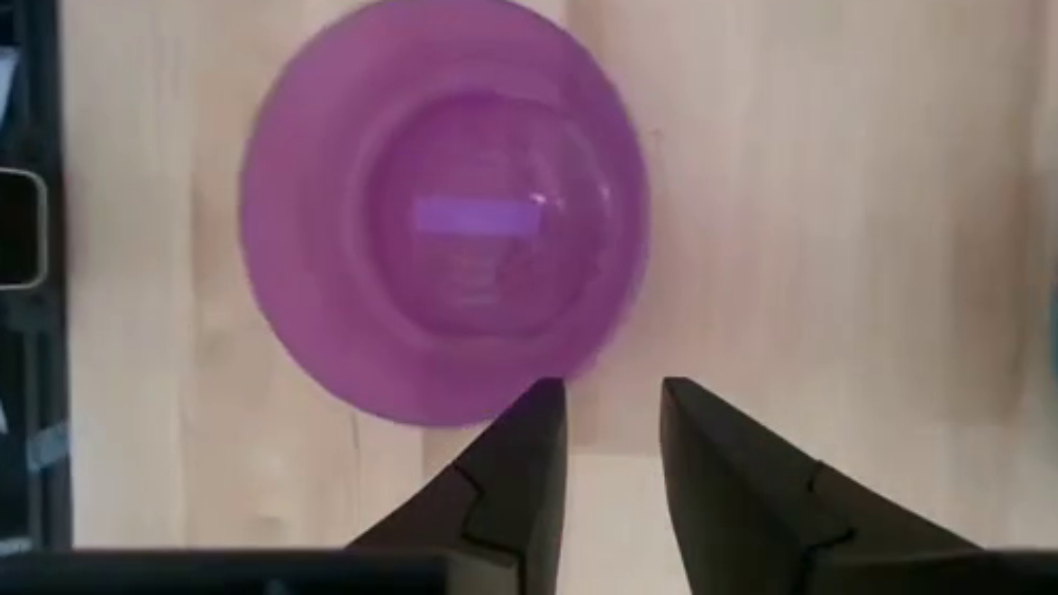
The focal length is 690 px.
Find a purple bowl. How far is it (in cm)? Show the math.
Position in the image: (447, 176)
Edges: (242, 208), (646, 208)
Span in pixels = 646 - 242 = 404 px
True span: about 12.0 cm
Distance from the camera = focal length * true span / span in pixels = 690 * 12.0 / 404 = 20.5 cm
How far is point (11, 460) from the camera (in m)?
0.273
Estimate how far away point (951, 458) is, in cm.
20.2
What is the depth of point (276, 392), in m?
0.247
